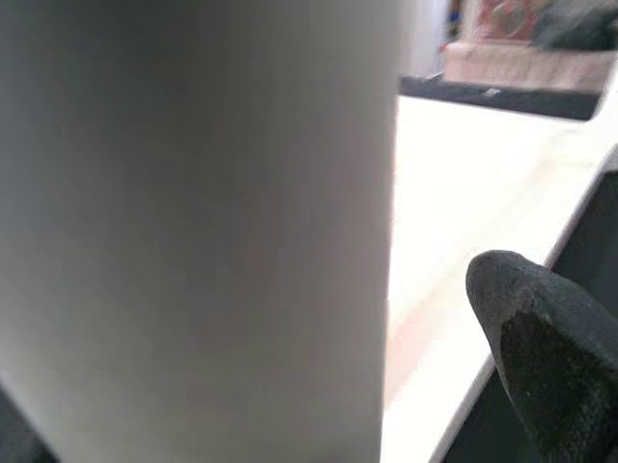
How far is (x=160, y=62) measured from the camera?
42 millimetres

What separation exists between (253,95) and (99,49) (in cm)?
1.6

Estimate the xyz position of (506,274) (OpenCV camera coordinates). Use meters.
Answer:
(0.040, 0.010, 0.079)

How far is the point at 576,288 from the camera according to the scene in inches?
2.83

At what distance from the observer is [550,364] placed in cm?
6.7

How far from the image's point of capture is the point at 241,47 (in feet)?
0.141

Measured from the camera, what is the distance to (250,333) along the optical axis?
5.6 cm

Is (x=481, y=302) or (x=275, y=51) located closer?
(x=275, y=51)

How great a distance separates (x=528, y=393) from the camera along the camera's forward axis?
0.230 ft

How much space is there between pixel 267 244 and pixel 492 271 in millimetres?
57

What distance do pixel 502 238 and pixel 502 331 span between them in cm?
19.6

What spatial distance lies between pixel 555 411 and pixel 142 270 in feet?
0.221

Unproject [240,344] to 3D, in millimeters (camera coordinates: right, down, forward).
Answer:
(-10, 17, 57)

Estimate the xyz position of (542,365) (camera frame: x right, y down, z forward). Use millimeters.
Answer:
(41, 24, 68)

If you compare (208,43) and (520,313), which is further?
(520,313)

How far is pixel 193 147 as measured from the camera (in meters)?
0.045

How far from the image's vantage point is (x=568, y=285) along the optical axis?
0.237ft

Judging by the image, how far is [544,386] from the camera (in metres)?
0.067

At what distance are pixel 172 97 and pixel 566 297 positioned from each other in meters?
0.071

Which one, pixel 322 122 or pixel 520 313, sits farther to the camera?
pixel 520 313

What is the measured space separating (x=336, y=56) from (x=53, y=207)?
0.129ft
